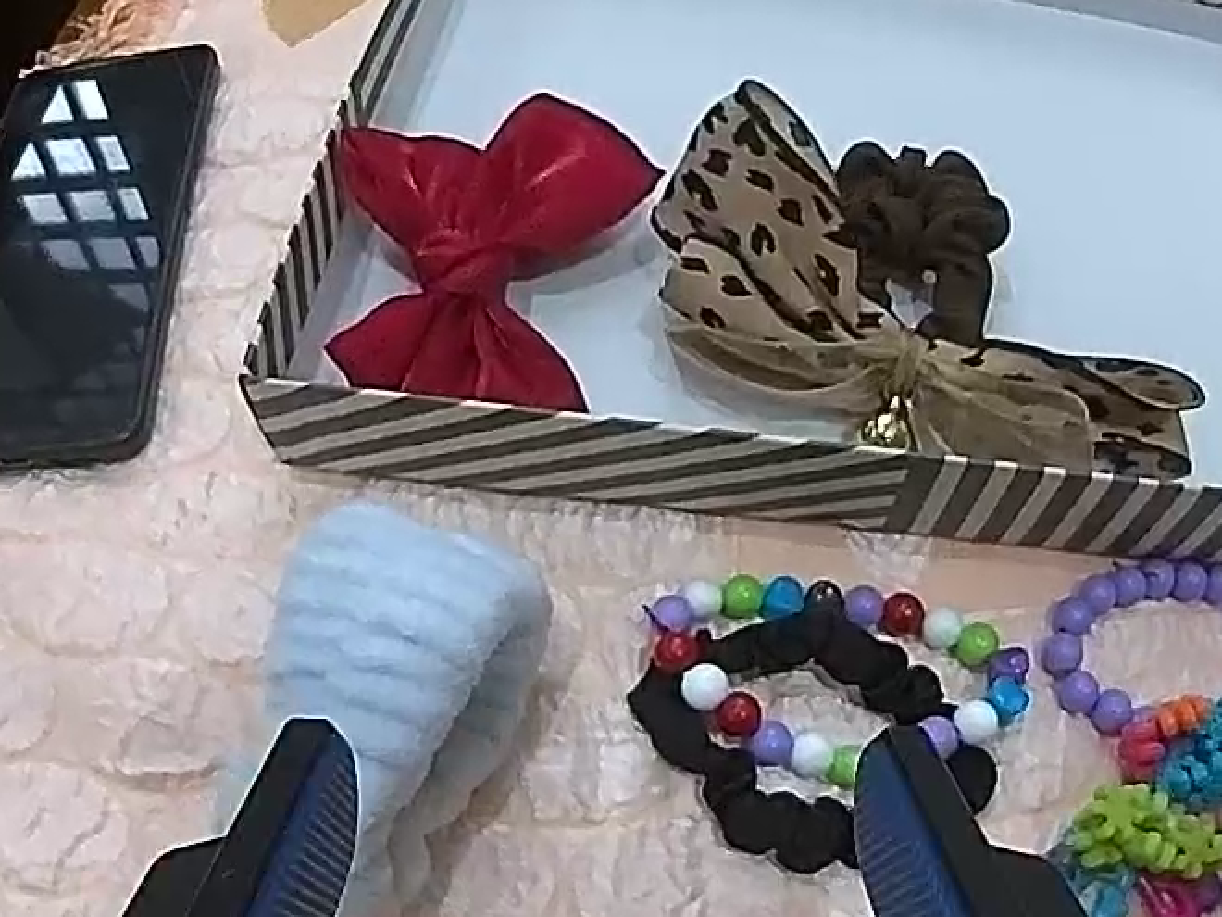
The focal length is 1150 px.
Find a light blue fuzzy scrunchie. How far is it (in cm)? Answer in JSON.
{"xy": [404, 677], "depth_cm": 20.1}
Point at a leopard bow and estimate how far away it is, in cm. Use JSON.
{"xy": [800, 280], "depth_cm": 25.8}
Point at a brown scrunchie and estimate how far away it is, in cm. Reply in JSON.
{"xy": [921, 206], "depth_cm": 28.3}
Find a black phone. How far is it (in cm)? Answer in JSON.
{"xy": [67, 251], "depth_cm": 29.9}
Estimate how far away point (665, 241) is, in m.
0.278
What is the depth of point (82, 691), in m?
0.238
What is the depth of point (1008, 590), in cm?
25.0
